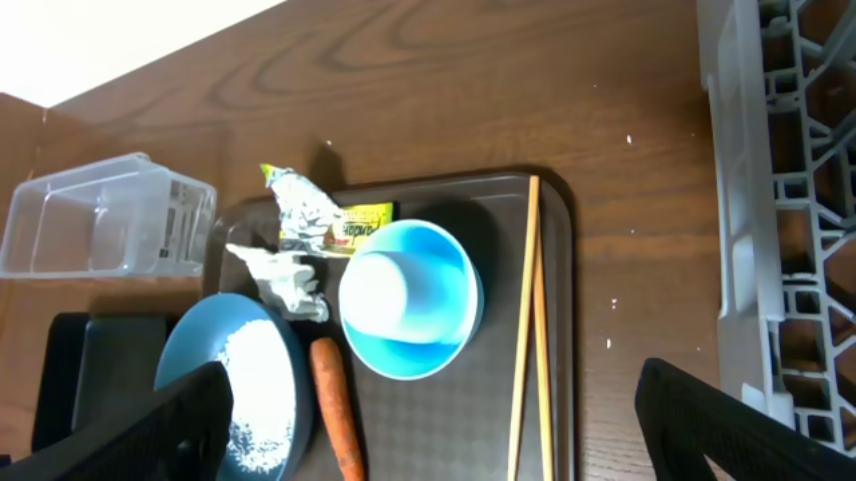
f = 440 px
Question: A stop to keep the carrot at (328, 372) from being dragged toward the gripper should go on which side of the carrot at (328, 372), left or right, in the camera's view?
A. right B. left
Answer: A

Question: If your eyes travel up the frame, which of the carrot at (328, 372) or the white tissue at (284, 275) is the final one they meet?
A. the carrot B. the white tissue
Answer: B

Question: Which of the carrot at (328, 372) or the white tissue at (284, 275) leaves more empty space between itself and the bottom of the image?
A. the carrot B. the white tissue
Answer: B

